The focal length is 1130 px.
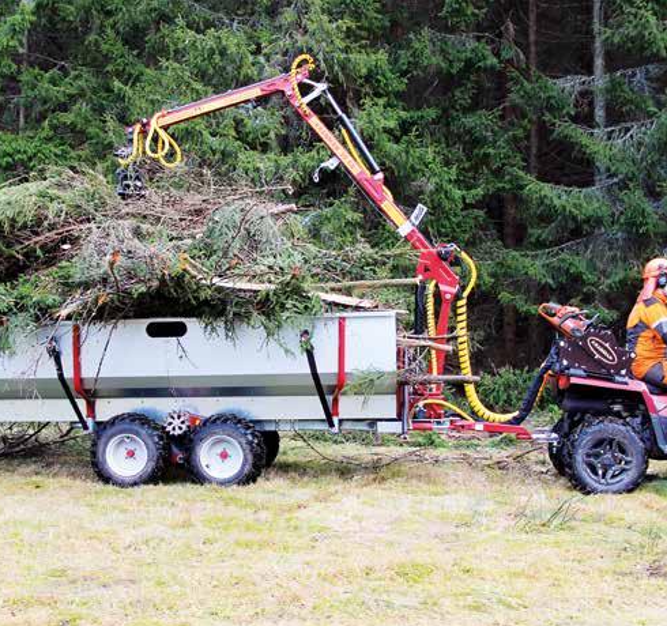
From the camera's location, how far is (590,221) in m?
17.4

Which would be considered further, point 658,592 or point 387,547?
point 387,547

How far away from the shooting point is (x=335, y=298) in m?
9.88

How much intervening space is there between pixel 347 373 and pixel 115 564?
3374 mm

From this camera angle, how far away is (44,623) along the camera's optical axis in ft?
17.9

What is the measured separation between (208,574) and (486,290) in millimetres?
12256

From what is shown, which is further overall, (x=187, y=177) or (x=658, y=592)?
(x=187, y=177)

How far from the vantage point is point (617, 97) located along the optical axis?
17672 mm

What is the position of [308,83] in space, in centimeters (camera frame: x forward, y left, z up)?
(1150, 25, 232)

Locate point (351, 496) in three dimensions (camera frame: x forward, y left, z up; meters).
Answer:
(9.35, -0.15, -1.52)

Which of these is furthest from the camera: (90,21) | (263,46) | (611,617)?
(90,21)

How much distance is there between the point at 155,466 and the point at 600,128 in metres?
10.5

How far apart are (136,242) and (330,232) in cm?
629

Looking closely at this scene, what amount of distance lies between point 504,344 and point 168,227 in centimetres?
1129

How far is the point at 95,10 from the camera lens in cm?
1975

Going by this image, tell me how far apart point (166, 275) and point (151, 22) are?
35.1ft

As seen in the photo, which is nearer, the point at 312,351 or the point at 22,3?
the point at 312,351

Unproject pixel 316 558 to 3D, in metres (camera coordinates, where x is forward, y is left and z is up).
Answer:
(6.86, 0.10, -1.50)

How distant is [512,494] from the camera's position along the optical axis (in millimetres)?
9429

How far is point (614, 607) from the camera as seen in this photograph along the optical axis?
19.1 ft

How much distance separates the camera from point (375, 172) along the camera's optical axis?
11.5 m

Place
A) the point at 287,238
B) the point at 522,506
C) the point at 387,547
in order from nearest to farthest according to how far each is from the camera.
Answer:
the point at 387,547
the point at 522,506
the point at 287,238

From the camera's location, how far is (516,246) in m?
19.7
